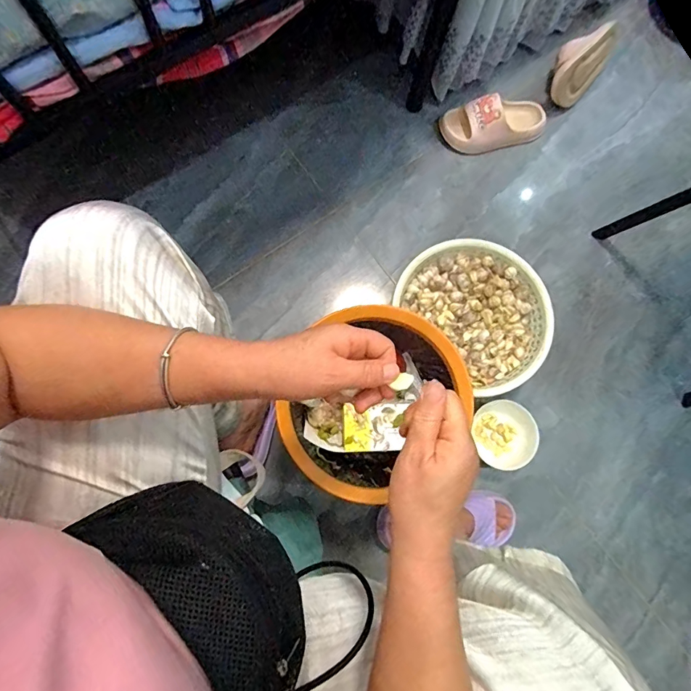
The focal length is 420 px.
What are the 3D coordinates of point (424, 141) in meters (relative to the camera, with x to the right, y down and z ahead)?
(0.181, -0.466, 0.968)

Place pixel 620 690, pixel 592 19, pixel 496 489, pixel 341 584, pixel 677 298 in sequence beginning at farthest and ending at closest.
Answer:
pixel 592 19 > pixel 677 298 > pixel 496 489 > pixel 341 584 > pixel 620 690

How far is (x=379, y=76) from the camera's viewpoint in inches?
38.04

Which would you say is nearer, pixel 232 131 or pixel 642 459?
pixel 642 459

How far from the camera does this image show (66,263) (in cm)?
37.3

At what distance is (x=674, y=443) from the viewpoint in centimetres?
81.4

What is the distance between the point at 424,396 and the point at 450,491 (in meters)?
0.070

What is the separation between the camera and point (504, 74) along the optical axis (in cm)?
101.5

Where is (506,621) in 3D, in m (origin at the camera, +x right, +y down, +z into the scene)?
(0.139, 0.239, 0.367)

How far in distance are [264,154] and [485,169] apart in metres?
0.494

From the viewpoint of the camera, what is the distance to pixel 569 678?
31.3cm

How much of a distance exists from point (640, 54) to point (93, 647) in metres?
1.442

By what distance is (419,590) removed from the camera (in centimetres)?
29.5

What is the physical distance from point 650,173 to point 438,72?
1.766 feet

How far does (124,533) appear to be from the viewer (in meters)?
0.402

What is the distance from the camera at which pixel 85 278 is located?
0.373 meters

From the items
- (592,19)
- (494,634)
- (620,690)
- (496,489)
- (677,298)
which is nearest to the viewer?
(620,690)

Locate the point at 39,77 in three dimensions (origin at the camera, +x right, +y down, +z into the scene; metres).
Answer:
(-0.326, -0.286, 0.452)

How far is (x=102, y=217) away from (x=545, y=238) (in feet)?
2.823

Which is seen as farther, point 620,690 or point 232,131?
point 232,131

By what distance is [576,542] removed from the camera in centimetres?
78.9

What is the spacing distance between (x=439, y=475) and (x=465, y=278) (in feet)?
1.904

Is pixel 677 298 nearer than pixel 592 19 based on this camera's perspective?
Yes
